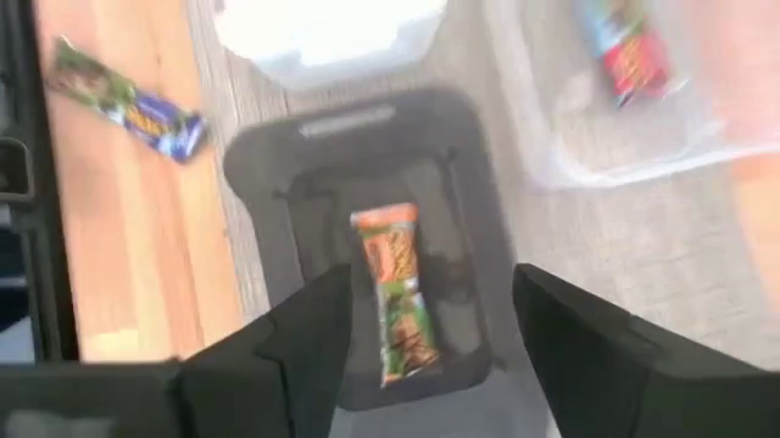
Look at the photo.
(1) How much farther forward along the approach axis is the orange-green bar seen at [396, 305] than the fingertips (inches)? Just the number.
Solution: 4.9
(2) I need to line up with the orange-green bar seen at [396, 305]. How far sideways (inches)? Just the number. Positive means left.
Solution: 0.3
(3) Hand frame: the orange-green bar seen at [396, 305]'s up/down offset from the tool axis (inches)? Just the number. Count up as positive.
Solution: -3.4
